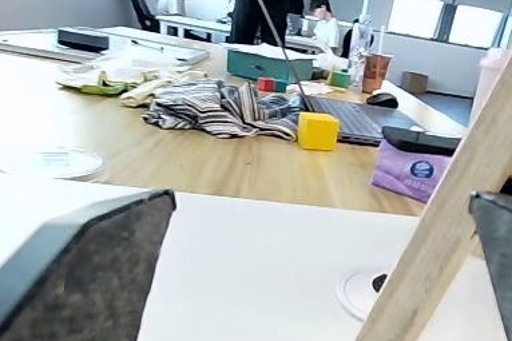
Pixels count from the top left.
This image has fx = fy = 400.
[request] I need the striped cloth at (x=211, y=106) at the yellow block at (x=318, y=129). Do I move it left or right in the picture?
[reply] right
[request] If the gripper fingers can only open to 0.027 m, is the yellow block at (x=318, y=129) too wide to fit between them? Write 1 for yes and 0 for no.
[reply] 1
